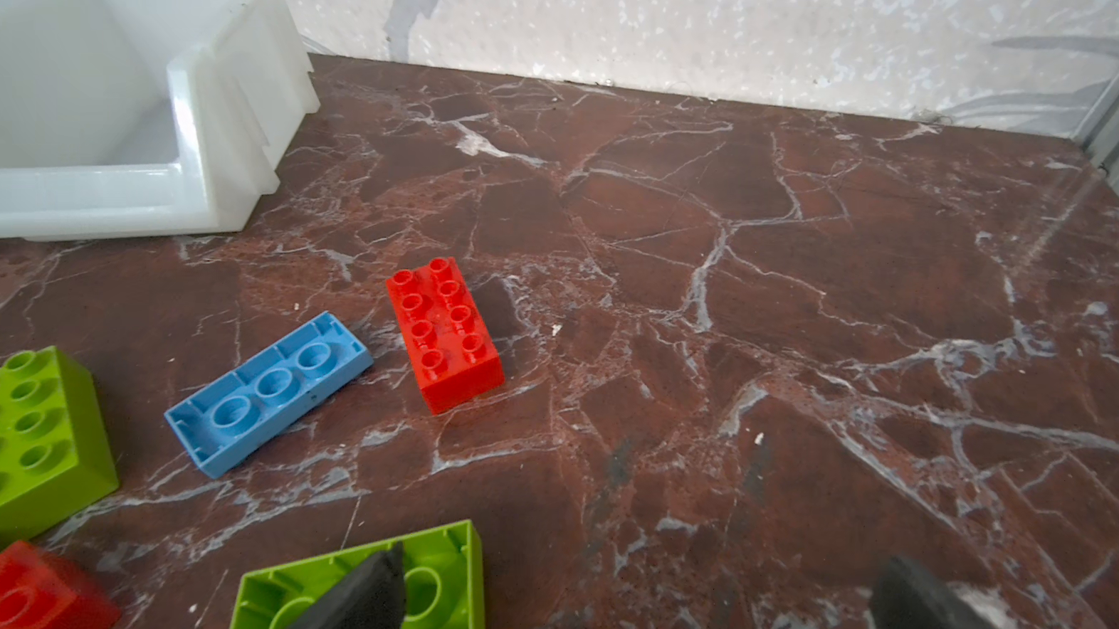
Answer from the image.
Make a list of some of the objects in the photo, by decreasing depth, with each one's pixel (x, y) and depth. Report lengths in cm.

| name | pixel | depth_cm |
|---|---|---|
| red toy brick | [454, 359] | 19.4 |
| blue toy brick | [219, 425] | 17.6 |

